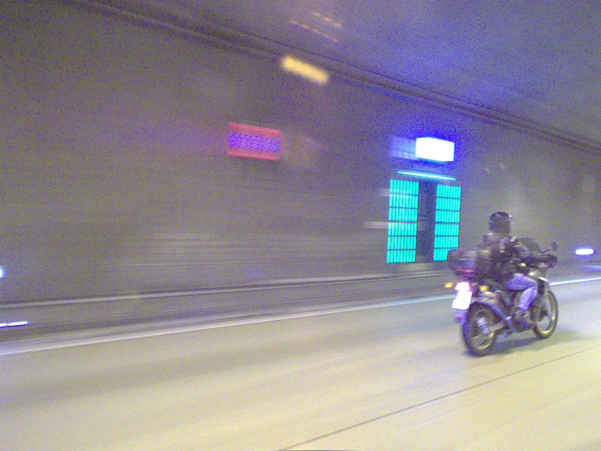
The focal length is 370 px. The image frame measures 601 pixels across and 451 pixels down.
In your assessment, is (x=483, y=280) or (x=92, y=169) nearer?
(x=483, y=280)

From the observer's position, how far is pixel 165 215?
6.89 meters

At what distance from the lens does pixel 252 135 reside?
7.52 m

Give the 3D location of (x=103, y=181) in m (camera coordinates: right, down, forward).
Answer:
(-3.31, -0.70, 6.37)

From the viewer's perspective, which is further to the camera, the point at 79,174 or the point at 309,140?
the point at 309,140

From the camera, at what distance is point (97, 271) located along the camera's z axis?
6.40 m

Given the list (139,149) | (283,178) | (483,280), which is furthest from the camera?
(283,178)

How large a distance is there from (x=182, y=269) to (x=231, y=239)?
106 cm

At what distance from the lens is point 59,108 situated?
6.08 metres

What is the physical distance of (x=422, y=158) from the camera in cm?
1013

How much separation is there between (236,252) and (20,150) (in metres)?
3.79

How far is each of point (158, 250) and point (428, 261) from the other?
4.95 m

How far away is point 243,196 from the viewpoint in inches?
299

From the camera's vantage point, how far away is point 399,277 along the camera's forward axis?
12.1 ft

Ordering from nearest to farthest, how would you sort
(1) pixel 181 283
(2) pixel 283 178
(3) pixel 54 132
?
(3) pixel 54 132 → (1) pixel 181 283 → (2) pixel 283 178

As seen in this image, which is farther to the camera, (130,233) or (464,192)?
(464,192)

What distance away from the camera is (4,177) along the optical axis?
5.77 metres

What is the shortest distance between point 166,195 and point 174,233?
688 millimetres

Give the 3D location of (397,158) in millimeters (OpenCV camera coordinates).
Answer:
(2555, -1692, 9658)

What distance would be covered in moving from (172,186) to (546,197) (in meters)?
13.5

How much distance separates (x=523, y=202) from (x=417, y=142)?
5.66m

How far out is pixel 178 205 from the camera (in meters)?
7.01

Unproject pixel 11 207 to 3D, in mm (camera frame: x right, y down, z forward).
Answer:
(-4350, -263, 5786)
